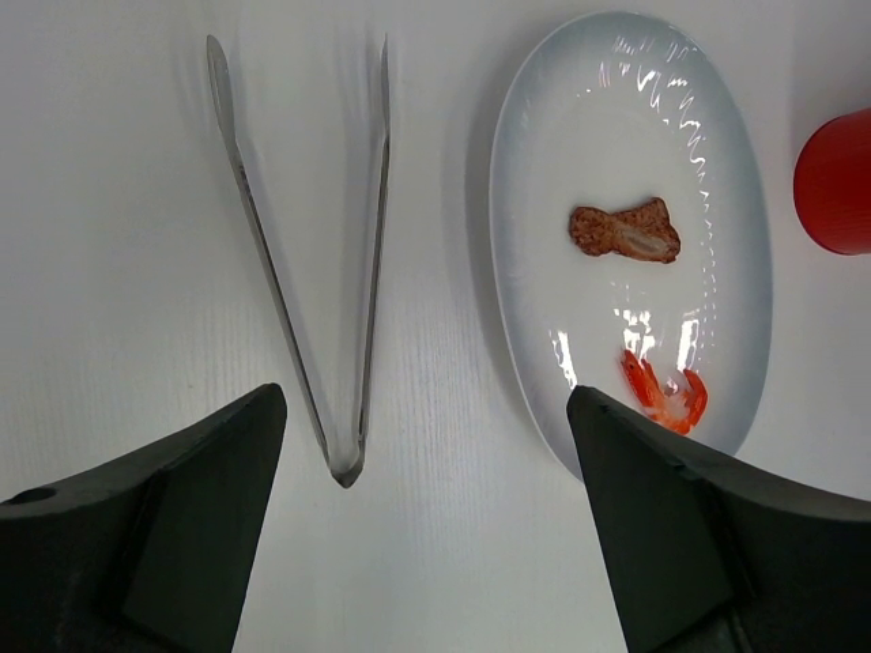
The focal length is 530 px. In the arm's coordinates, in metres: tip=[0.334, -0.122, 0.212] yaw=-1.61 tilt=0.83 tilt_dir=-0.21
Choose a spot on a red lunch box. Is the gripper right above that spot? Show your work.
Red lunch box: at (837, 184)
Spot straight below the gripper: (375, 344)
Gap right in the image: about 0.313 m
Gap up in the image: about 0.114 m
Image right, in the arm's axes = (cos(yaw), sin(yaw)) = (cos(-1.61), sin(-1.61)) = (-0.039, -0.999)
Image up, in the arm's axes = (-sin(yaw), cos(yaw)) = (0.999, -0.039)
Move = gap right * image right + gap up * image up = 0.313 * (-0.039, -0.999) + 0.114 * (0.999, -0.039) = (0.102, -0.317) m
New position = tip + move = (0.334, -0.122) + (0.102, -0.317) = (0.436, -0.439) m
Distance to move = sqrt(0.102^2 + (-0.317)^2) = 0.333 m
Lined up (within 0.02 m)? 0.333 >= 0.02, so no
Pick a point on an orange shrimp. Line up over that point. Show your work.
Orange shrimp: at (663, 395)
Spot straight below the gripper: (375, 344)
Gap right in the image: about 0.200 m
Gap up in the image: about -0.034 m
Image right, in the arm's axes = (cos(yaw), sin(yaw)) = (cos(-1.61), sin(-1.61)) = (-0.039, -0.999)
Image up, in the arm's axes = (-sin(yaw), cos(yaw)) = (0.999, -0.039)
Move = gap right * image right + gap up * image up = 0.200 * (-0.039, -0.999) + (-0.034) * (0.999, -0.039) = (-0.042, -0.198) m
New position = tip + move = (0.334, -0.122) + (-0.042, -0.198) = (0.292, -0.320) m
Distance to move = sqrt((-0.042)^2 + (-0.198)^2) = 0.202 m
Already lined up (within 0.02 m)? 0.202 >= 0.02, so no
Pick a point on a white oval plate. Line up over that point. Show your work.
White oval plate: at (545, 163)
Spot straight below the gripper: (375, 344)
Gap right in the image: about 0.109 m
Gap up in the image: about 0.120 m
Image right, in the arm's axes = (cos(yaw), sin(yaw)) = (cos(-1.61), sin(-1.61)) = (-0.039, -0.999)
Image up, in the arm's axes = (-sin(yaw), cos(yaw)) = (0.999, -0.039)
Move = gap right * image right + gap up * image up = 0.109 * (-0.039, -0.999) + 0.120 * (0.999, -0.039) = (0.116, -0.114) m
New position = tip + move = (0.334, -0.122) + (0.116, -0.114) = (0.450, -0.236) m
Distance to move = sqrt(0.116^2 + (-0.114)^2) = 0.163 m
Already lined up (within 0.02 m)? 0.163 >= 0.02, so no
